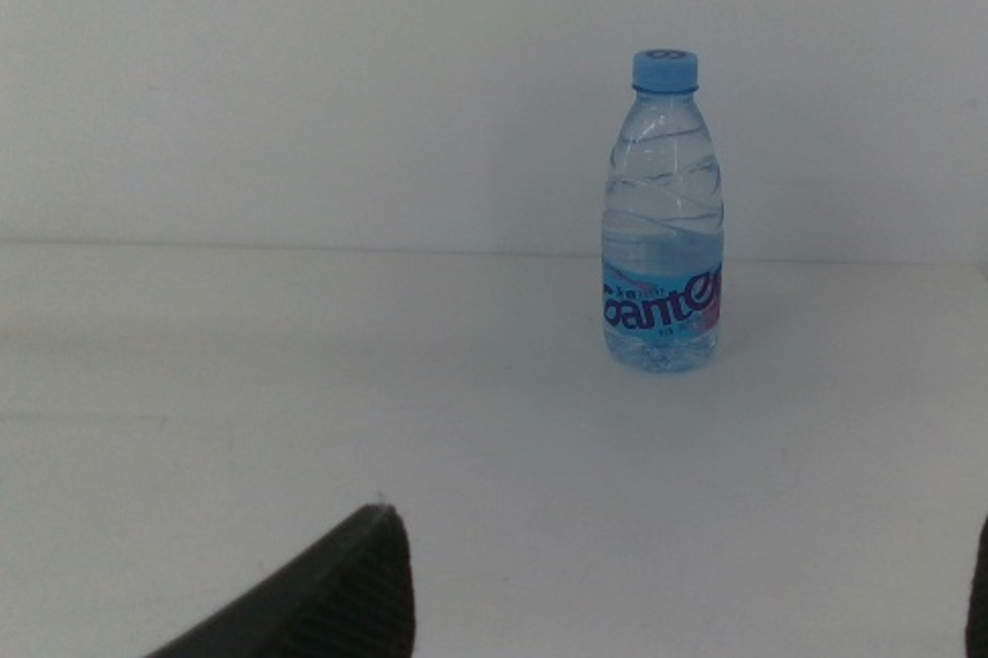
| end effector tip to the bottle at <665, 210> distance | 36.8 cm |
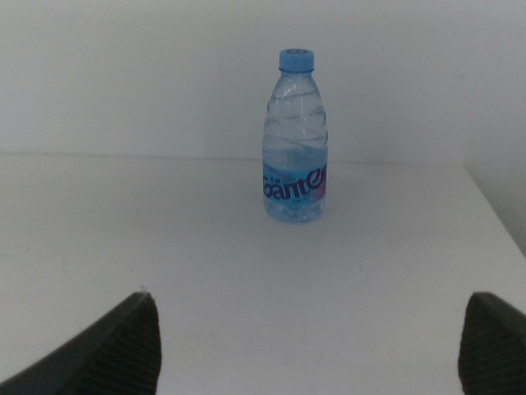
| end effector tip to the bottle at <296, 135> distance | 36.9 cm |
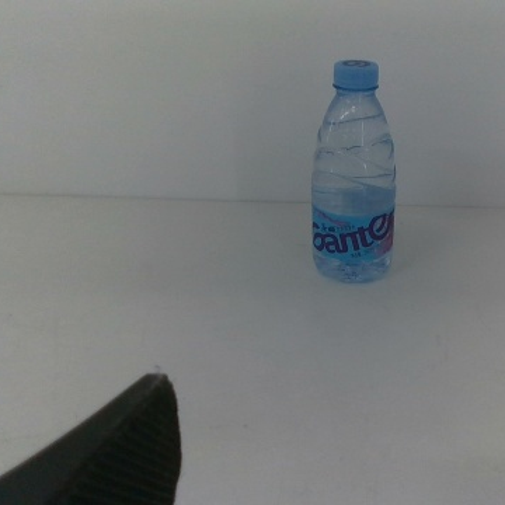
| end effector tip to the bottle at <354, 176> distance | 36.8 cm |
